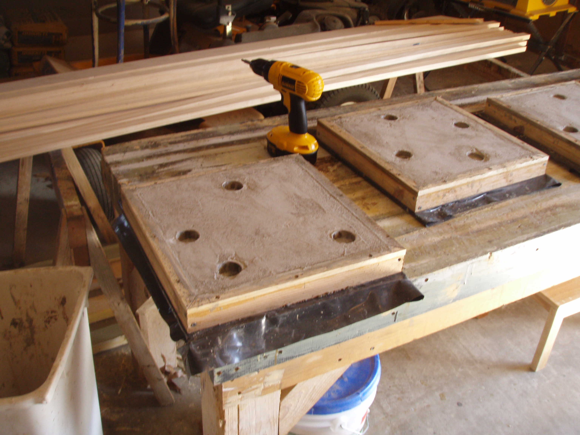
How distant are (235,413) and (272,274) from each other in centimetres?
32

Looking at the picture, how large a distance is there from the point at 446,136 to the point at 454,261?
0.45 metres

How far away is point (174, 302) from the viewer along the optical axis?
0.85m

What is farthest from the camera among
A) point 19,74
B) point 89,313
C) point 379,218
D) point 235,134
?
point 19,74

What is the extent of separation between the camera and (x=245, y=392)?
3.01 feet

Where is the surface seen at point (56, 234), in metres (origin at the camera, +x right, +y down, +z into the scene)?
(-1.18, 0.08, 2.35)

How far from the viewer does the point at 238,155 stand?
1.35 metres

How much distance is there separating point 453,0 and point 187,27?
8.78 ft

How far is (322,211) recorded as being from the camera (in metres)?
1.02

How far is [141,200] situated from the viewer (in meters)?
1.04

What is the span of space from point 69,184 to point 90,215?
30cm

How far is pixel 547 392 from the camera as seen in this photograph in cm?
183

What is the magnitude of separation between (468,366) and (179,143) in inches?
57.8

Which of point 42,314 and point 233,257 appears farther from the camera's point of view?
point 42,314

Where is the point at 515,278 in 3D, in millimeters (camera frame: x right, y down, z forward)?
(547, 148, 1130)

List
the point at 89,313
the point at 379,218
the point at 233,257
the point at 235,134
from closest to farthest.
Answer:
the point at 233,257 < the point at 379,218 < the point at 235,134 < the point at 89,313

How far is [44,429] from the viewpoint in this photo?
992mm

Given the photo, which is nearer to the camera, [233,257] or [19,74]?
[233,257]

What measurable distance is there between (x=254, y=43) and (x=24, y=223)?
4.72ft

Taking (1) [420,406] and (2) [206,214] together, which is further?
(1) [420,406]

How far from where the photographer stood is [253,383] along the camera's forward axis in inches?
36.0

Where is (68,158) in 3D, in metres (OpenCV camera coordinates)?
(-0.88, -0.24, 1.85)

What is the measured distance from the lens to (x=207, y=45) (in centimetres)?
313
